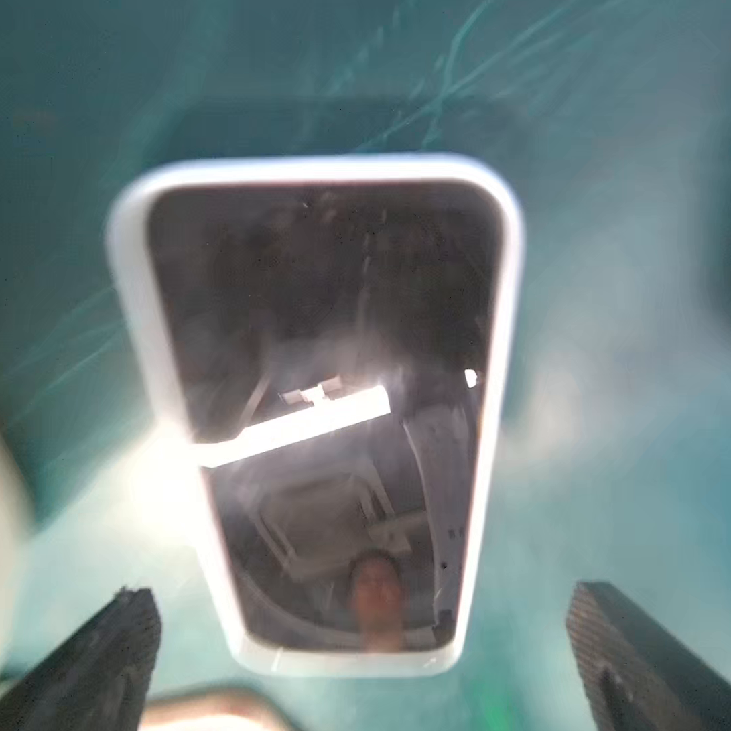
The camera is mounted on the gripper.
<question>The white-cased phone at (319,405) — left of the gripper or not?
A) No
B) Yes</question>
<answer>B)</answer>
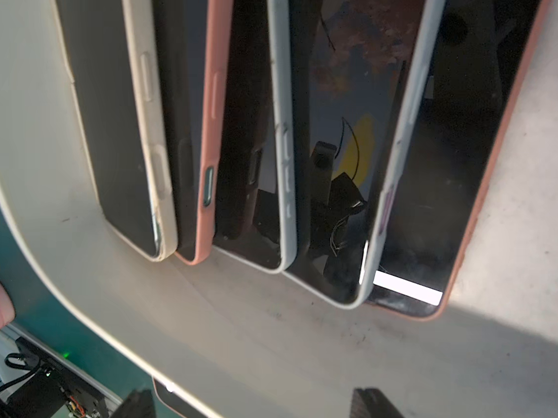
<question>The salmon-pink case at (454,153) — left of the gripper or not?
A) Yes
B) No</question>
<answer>B)</answer>
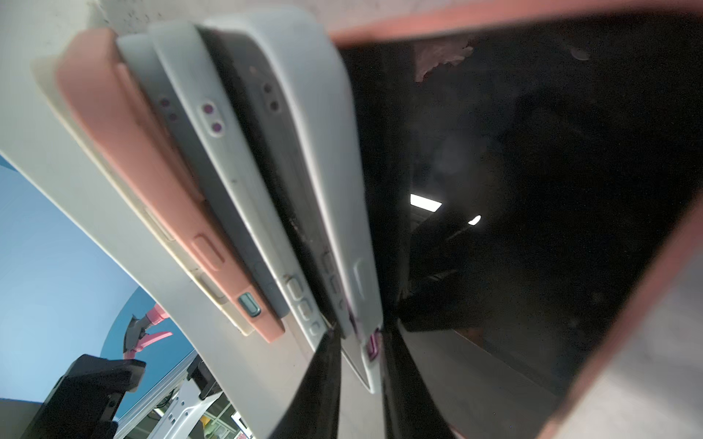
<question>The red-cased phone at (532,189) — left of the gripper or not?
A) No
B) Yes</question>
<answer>A)</answer>
